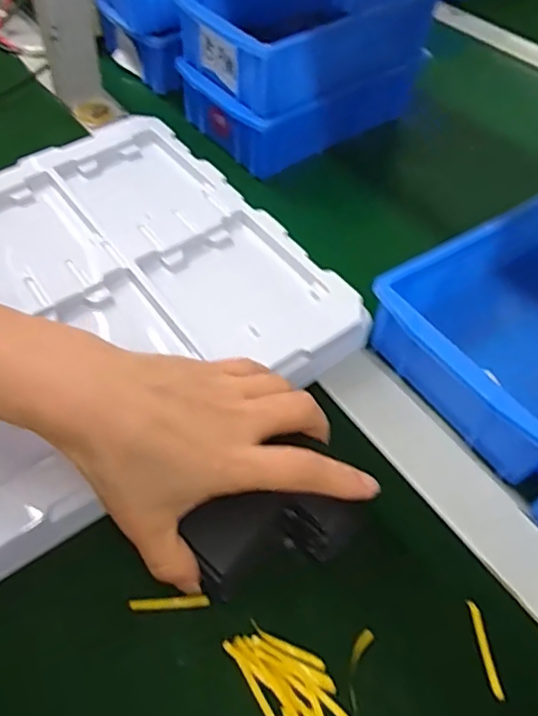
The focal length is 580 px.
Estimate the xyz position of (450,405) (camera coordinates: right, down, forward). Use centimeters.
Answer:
(10.7, 2.6, 37.6)

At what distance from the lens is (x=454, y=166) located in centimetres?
61.2

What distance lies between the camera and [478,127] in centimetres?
60.4

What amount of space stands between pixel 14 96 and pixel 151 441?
1.557 feet

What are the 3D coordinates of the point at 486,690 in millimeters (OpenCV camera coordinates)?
(99, 154, 307)

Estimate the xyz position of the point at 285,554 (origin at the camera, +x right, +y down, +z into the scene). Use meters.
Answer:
(0.006, 0.104, 0.330)

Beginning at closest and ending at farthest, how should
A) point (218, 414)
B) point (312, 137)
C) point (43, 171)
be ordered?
point (218, 414)
point (43, 171)
point (312, 137)

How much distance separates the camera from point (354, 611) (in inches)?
12.68

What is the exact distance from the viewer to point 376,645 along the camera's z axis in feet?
1.03

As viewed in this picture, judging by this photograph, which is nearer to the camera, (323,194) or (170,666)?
(170,666)

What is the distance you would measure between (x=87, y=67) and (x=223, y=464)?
0.48 meters

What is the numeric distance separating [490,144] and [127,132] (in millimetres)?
374

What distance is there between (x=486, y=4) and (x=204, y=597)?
2.731 feet

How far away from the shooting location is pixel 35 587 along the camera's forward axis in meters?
0.30

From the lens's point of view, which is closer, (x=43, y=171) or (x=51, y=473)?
(x=51, y=473)

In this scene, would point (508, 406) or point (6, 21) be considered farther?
point (6, 21)

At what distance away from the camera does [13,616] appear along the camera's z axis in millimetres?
291

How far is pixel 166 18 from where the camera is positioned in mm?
509

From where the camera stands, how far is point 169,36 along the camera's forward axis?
52.6 centimetres

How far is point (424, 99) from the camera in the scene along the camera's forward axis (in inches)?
22.75

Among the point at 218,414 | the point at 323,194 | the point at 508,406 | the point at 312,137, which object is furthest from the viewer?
the point at 323,194

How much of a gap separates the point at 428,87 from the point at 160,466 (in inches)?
19.67

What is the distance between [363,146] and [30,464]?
45.1 centimetres
